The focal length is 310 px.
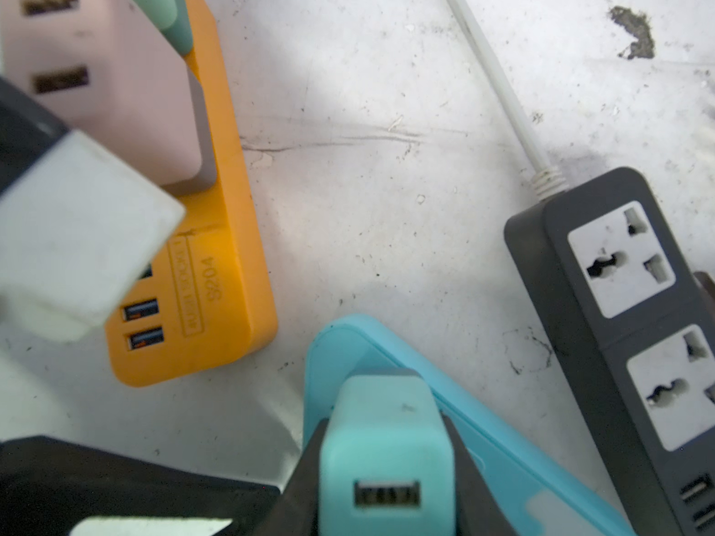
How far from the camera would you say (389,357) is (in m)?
0.11

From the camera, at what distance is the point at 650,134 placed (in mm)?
146

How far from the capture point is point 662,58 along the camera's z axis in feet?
0.49

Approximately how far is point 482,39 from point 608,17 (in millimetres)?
73

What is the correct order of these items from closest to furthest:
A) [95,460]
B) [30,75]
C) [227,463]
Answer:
[30,75] < [95,460] < [227,463]

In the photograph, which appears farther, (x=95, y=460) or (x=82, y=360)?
(x=82, y=360)

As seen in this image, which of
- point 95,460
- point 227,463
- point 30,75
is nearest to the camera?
point 30,75

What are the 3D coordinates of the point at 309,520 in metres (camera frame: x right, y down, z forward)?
(-0.009, 0.048, 0.066)

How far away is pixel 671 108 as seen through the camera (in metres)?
0.15

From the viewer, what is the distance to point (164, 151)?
0.297 ft

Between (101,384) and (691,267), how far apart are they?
0.916 ft

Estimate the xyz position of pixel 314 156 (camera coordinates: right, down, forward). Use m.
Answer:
(-0.020, -0.050, 0.148)

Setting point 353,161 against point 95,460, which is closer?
point 95,460

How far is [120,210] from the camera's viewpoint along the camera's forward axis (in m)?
0.06

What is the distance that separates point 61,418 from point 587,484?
231mm

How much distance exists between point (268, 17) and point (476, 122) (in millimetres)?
115

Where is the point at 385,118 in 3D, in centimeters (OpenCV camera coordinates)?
(1.4, -6.9, 14.9)

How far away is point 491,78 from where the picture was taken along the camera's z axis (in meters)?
0.15

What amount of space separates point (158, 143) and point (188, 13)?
0.226ft

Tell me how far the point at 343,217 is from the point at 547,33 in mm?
141

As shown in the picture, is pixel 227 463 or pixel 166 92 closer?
pixel 166 92

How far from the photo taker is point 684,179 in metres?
0.14

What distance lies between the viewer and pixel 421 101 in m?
0.15
